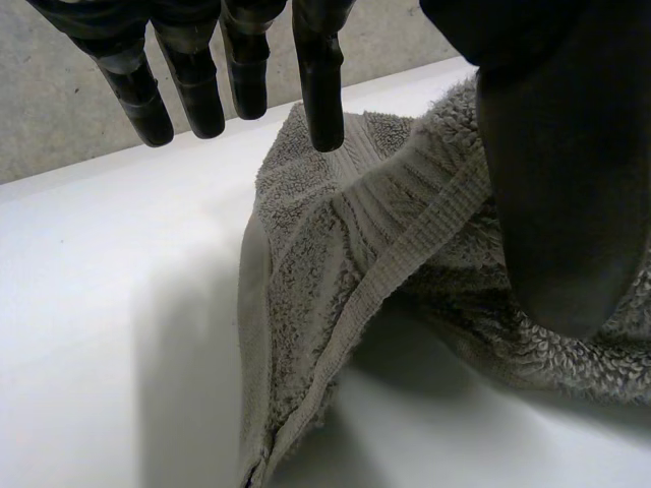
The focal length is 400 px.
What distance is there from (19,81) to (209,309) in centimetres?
59.1

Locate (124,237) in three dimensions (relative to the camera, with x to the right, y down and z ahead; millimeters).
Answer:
(-149, -7, 293)

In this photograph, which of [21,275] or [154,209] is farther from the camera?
[154,209]

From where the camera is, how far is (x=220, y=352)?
16.4 centimetres

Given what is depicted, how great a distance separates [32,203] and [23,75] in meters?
0.250

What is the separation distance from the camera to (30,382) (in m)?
0.169

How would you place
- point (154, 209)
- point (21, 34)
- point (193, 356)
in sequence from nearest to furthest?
point (193, 356), point (154, 209), point (21, 34)

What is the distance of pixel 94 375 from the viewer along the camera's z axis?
0.165 m

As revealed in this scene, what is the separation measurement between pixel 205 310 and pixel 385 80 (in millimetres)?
691

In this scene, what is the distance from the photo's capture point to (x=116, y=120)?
0.630 meters

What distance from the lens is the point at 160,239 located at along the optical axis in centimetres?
27.6

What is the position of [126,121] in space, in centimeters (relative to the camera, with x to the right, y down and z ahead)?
(-32.1, -20.3, 63.7)

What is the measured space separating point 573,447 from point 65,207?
444mm

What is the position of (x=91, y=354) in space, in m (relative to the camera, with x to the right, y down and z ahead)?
(-0.106, 0.048, 0.178)

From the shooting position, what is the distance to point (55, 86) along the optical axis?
580 mm

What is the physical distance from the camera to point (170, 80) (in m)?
0.644

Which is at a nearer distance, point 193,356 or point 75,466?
point 75,466

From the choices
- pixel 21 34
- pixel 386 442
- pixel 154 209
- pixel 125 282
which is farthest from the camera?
pixel 21 34

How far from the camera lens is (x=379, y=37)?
2.549 feet

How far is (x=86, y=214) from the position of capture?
362mm

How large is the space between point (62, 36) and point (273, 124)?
12.79 inches

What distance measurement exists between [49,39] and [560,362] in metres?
0.715

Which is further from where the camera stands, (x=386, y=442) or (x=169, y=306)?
(x=169, y=306)
